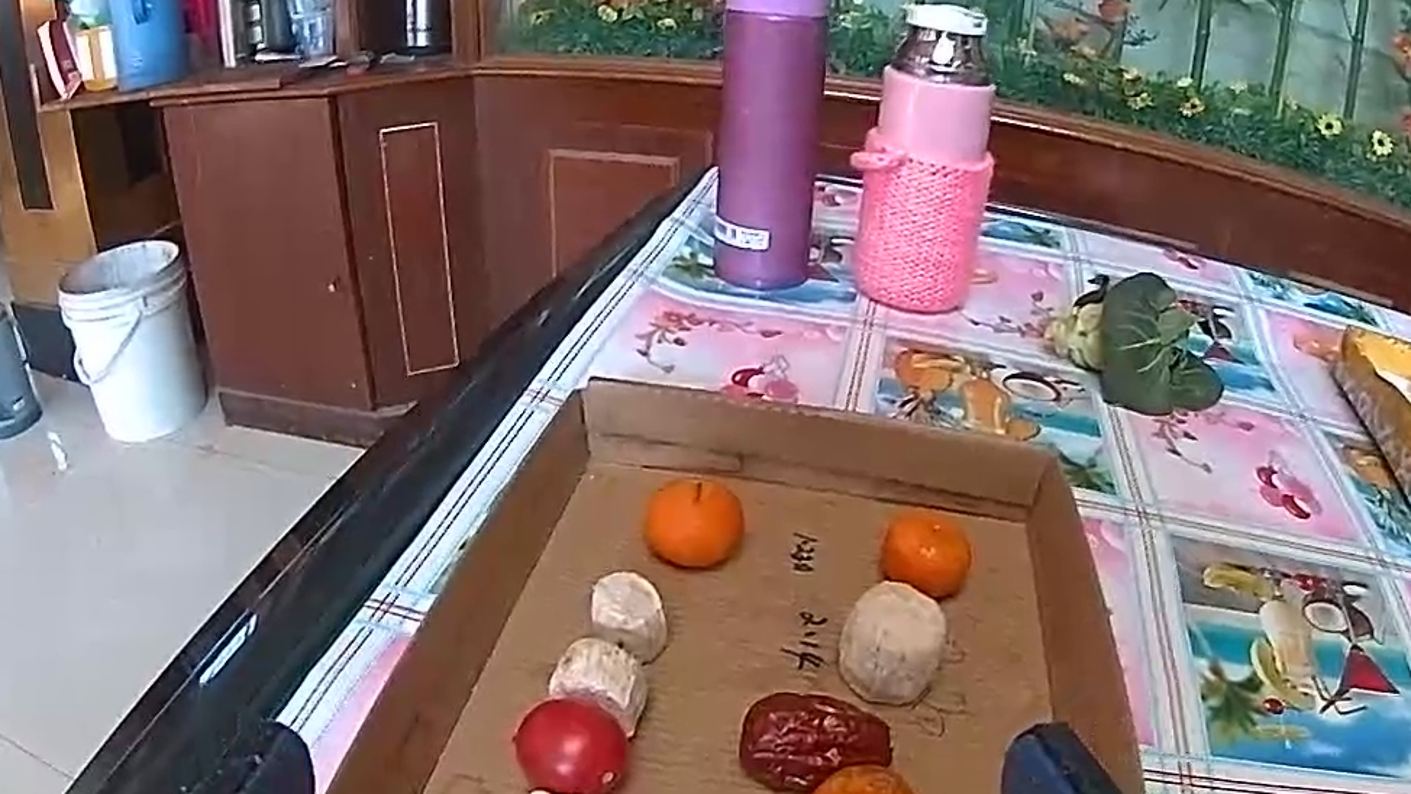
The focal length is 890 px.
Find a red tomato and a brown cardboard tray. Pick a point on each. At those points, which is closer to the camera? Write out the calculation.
Red tomato: at (572, 745), depth ~ 23.5 cm
Brown cardboard tray: at (1082, 659), depth ~ 26.6 cm
Depths: 23.5 < 26.6
Closer to the camera: red tomato
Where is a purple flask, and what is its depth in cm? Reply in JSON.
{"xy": [769, 110], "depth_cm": 49.2}
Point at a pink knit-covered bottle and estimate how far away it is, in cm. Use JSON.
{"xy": [926, 180], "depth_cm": 47.9}
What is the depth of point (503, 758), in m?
0.26
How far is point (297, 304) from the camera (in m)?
1.56
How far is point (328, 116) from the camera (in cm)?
131.9
